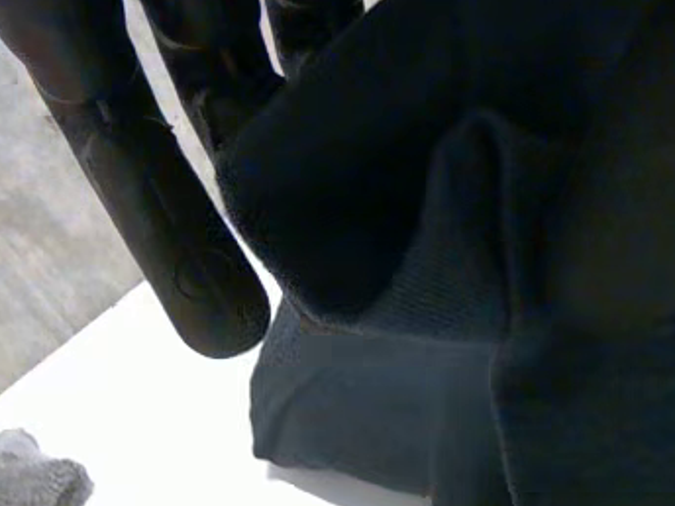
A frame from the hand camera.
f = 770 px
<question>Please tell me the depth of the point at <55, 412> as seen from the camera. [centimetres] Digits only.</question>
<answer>54.0</answer>
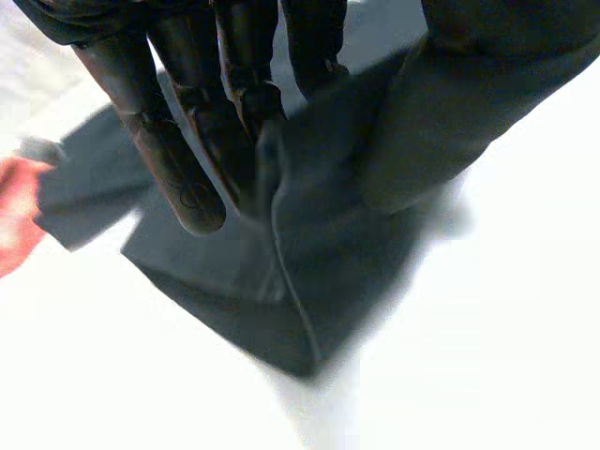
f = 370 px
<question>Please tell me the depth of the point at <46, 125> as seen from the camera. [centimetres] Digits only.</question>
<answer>68.4</answer>
